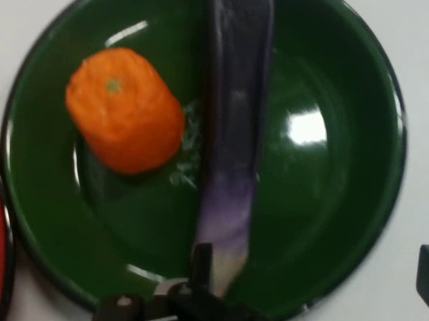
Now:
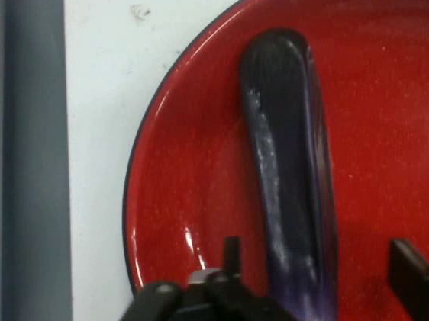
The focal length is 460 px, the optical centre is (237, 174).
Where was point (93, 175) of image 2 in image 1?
out of view
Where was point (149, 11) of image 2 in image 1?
out of view
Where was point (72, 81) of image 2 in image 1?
out of view
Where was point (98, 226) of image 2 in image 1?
out of view
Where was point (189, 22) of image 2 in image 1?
out of view
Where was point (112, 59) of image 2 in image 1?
out of view
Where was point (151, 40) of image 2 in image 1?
out of view
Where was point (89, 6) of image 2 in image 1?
out of view
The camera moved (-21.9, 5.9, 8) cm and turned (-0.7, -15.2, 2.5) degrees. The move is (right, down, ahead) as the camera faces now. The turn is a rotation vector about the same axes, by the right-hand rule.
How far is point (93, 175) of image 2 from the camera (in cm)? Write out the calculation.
Match in image 1: out of view, so can't triangulate
Depth ≈ 28.2 cm
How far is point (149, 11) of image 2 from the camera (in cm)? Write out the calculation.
Match in image 1: out of view, so can't triangulate
Depth ≈ 29.2 cm
